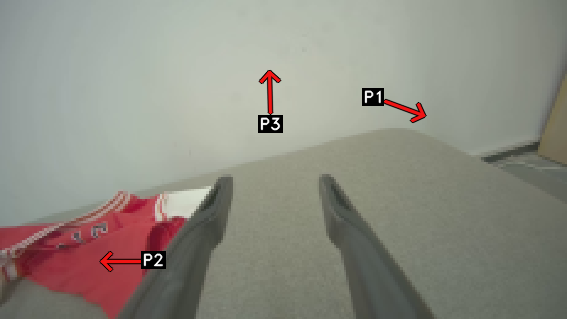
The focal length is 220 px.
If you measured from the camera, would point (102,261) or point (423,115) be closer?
Point (102,261)
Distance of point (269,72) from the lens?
57.1 centimeters
